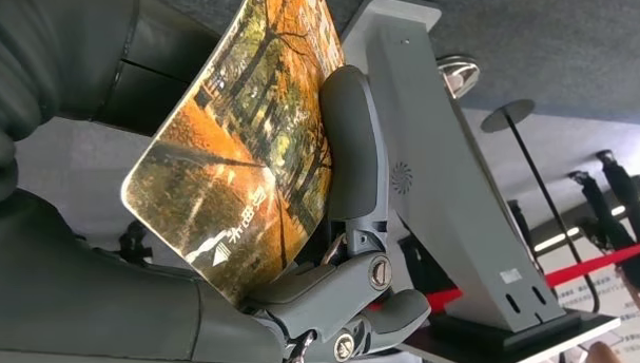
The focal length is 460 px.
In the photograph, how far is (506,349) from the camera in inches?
35.86

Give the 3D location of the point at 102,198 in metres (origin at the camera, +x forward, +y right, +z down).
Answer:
(1.807, -0.855, 0.069)

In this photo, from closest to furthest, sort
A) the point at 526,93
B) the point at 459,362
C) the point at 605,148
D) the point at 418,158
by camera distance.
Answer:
the point at 459,362 < the point at 418,158 < the point at 526,93 < the point at 605,148

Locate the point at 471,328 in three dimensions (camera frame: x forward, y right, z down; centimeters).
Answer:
(103.7, 35.3, 34.2)

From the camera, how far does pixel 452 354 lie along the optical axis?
3.105 feet

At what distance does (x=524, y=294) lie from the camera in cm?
103.0

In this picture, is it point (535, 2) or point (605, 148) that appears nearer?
point (535, 2)

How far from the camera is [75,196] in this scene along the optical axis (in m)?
1.743

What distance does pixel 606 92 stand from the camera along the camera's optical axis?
2452 mm

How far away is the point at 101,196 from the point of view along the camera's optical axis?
179.4 centimetres

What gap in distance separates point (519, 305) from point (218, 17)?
1023mm

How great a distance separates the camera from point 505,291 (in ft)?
3.324

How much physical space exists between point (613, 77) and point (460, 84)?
107.6 cm

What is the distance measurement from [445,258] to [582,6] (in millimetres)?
1184

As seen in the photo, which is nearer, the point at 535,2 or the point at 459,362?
the point at 459,362

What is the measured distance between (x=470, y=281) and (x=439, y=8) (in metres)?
0.837

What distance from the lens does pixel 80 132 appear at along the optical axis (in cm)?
144.2

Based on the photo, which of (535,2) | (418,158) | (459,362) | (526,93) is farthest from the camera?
(526,93)

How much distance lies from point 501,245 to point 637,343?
4694mm

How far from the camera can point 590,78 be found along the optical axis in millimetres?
2222

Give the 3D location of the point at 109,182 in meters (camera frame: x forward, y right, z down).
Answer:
(1.721, -0.790, 0.002)

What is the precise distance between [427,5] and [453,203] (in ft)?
2.071

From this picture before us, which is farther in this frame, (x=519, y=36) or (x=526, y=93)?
(x=526, y=93)
